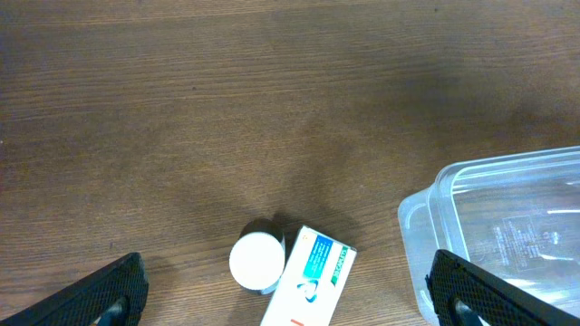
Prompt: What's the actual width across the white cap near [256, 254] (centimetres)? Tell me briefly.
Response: A gripper closing on the white cap near [256, 254] needs an opening of about 2.9 cm.

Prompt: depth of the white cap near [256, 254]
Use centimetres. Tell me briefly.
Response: The depth of the white cap near [256, 254] is 15.8 cm.

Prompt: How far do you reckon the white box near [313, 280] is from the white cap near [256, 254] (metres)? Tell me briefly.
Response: The distance from the white box near [313, 280] to the white cap near [256, 254] is 0.093 m.

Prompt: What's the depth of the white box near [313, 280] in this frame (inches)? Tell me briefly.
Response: The camera is separated from the white box near [313, 280] by 9.2 in.

